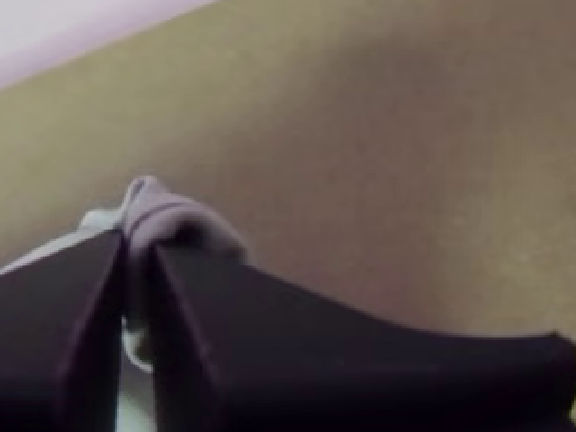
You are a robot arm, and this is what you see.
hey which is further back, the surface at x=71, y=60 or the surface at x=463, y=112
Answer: surface at x=71, y=60
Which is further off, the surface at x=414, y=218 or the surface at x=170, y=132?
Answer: surface at x=170, y=132
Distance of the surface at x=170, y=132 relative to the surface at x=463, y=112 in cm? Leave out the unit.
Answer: 8.5
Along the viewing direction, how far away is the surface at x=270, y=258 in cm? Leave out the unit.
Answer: 15.9
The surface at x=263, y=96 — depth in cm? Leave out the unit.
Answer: 17.5
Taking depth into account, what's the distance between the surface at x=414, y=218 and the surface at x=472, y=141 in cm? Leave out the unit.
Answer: 2.4
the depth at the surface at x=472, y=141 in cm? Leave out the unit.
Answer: 15.2
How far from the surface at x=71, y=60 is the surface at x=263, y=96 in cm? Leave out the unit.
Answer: 7.8
